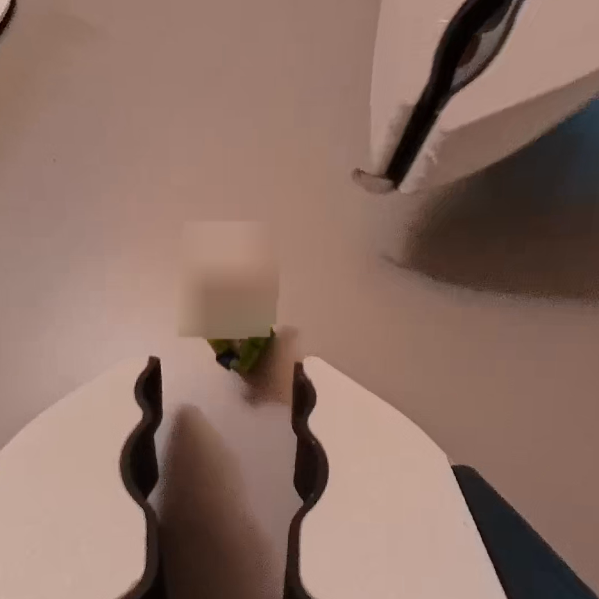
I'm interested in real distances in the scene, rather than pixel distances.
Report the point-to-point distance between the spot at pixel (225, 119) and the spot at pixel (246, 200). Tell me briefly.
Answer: ~0.03 meters
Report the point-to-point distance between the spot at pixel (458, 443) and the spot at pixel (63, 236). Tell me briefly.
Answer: ~0.14 meters
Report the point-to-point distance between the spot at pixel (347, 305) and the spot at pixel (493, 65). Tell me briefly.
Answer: ~0.07 meters
